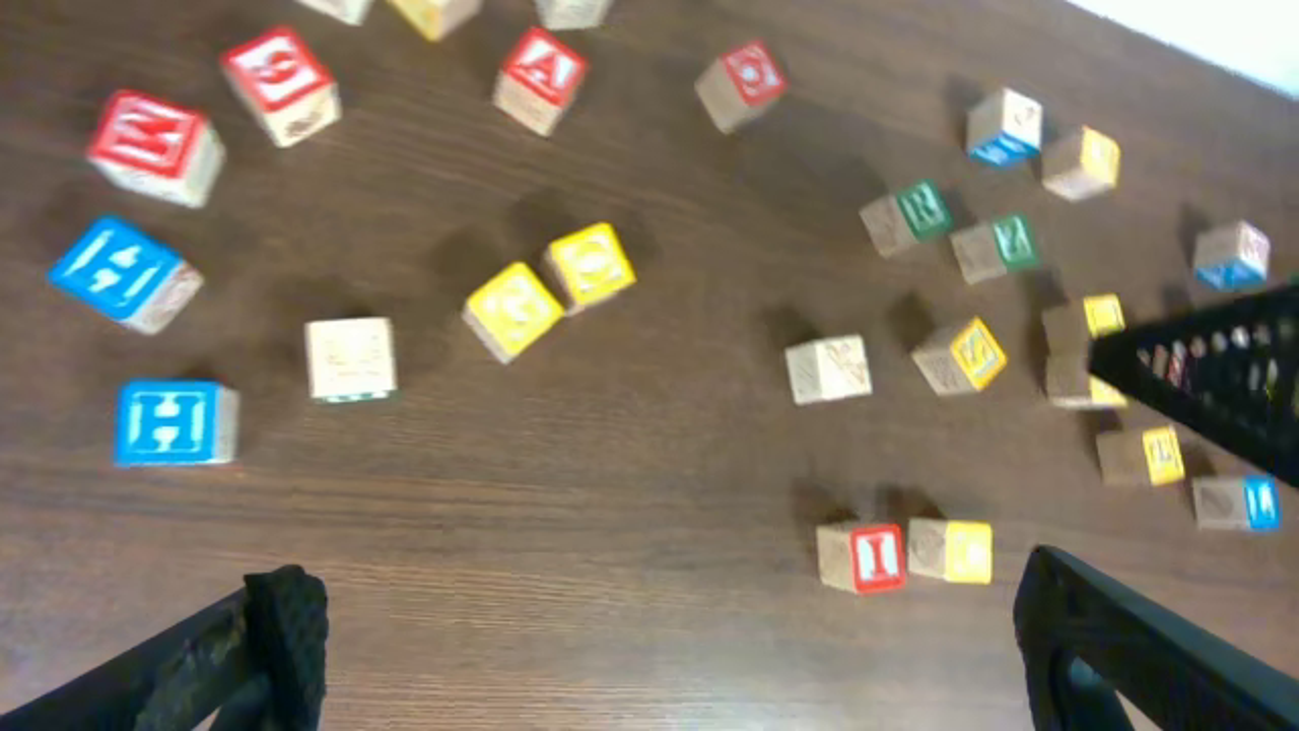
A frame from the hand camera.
Query: Does the width of the yellow cube seen at (512, 307) fall short of 0.05 m? Yes or no?
Result: Yes
Query: Where the yellow cube seen at (512, 307) currently is, that's where the blue cube seen at (118, 271) should go; what's the move in the camera's left/right, up/down and forward/back directions? (in metres) Count right and up and forward as positive.
Result: [+0.136, -0.009, +0.048]
